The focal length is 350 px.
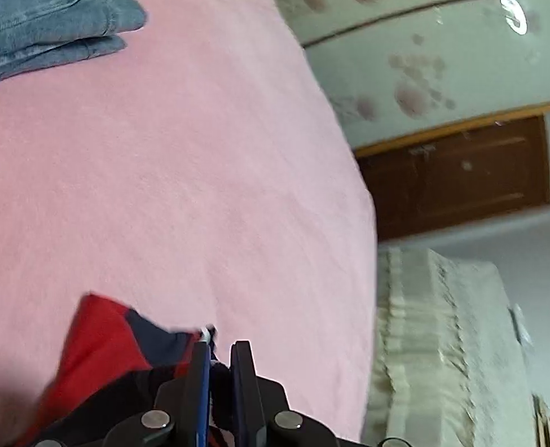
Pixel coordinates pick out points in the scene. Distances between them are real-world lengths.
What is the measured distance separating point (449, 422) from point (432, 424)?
80 mm

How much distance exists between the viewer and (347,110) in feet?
6.38

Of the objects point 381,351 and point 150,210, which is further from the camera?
point 381,351

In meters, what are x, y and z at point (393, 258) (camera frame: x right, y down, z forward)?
(0.696, 0.185, 1.942)

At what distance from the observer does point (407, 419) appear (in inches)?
44.09

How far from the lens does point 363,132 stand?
2.00 meters

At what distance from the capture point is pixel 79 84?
26.1 cm

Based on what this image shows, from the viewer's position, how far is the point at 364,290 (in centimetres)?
103.2

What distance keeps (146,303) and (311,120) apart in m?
0.88

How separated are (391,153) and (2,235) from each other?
102.97 inches

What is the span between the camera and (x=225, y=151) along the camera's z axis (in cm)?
48.0

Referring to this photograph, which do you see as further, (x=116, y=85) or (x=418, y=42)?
(x=418, y=42)

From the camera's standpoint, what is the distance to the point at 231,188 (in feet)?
1.53

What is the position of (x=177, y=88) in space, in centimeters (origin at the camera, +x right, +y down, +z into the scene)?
(-11.8, -17.7, 41.2)

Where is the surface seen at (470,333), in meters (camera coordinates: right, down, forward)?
(0.959, 0.480, 1.418)

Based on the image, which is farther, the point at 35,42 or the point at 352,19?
the point at 352,19

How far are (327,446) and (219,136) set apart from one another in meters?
0.46

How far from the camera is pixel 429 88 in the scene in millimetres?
1721

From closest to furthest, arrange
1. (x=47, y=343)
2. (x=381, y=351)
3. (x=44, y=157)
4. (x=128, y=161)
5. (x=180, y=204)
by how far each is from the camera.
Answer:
(x=47, y=343) < (x=44, y=157) < (x=128, y=161) < (x=180, y=204) < (x=381, y=351)

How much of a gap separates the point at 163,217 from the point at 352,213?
90.9 centimetres

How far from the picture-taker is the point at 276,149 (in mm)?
678

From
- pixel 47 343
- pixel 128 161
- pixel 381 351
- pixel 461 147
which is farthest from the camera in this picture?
pixel 461 147

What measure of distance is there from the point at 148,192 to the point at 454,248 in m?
2.69
